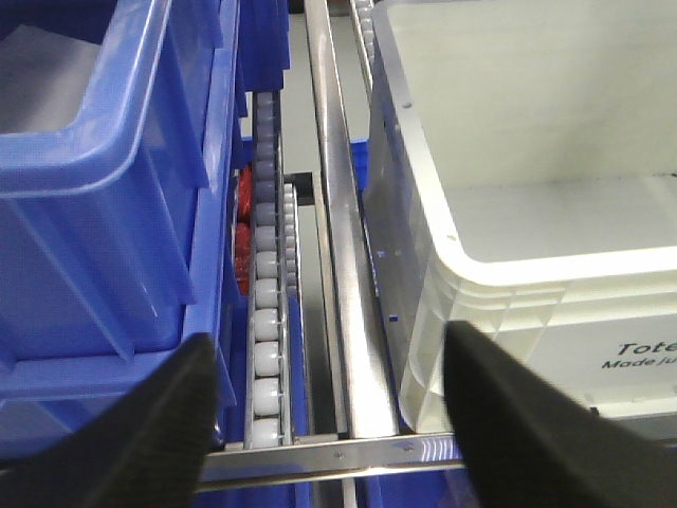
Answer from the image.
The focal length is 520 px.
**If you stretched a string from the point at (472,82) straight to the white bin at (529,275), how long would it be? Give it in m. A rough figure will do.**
My estimate is 0.28 m.

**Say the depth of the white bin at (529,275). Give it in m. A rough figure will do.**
Maybe 0.26 m.

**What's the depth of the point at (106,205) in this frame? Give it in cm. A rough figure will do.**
21 cm from the camera.

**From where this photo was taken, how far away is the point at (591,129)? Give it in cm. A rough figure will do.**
54 cm from the camera.

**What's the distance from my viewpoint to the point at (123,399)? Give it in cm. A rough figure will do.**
Approximately 9 cm.

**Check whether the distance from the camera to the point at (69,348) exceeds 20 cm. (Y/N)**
Y

